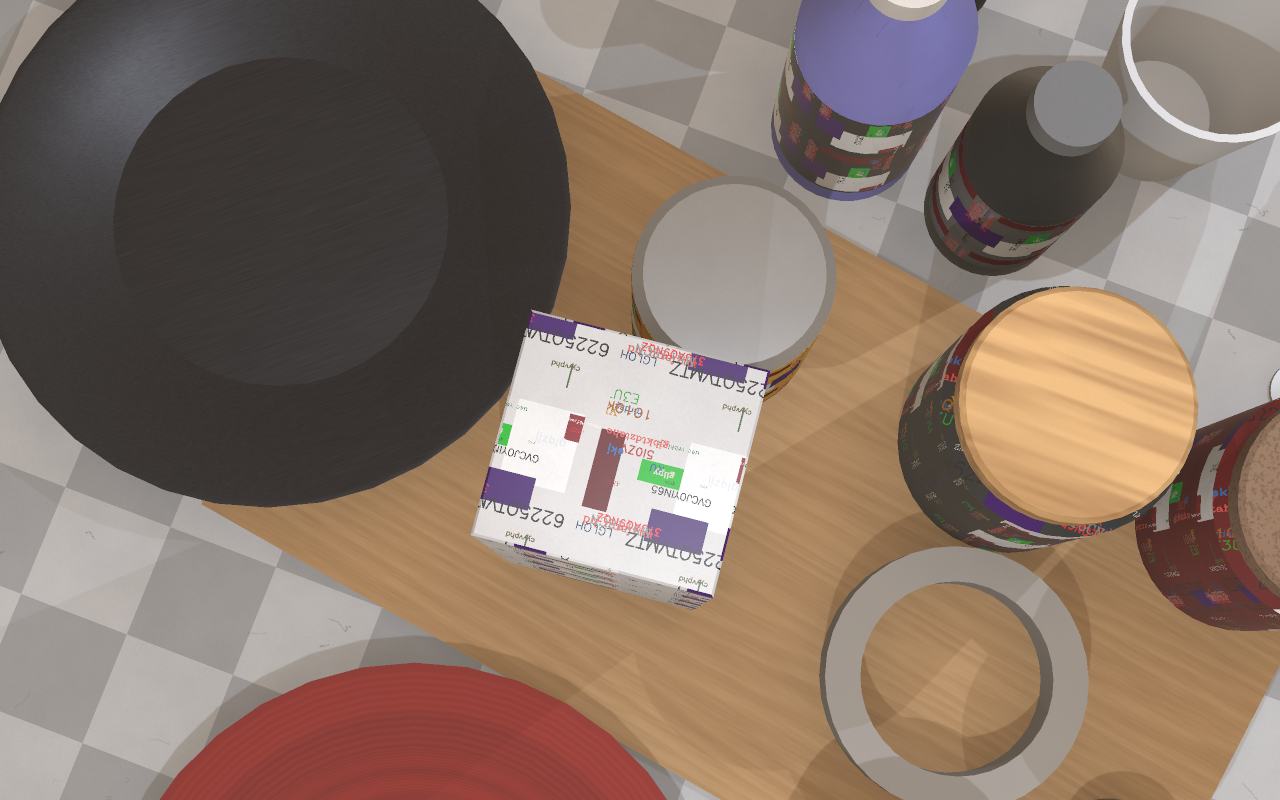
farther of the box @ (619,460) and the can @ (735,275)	can
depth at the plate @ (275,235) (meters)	0.799
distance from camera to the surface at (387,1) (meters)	0.800
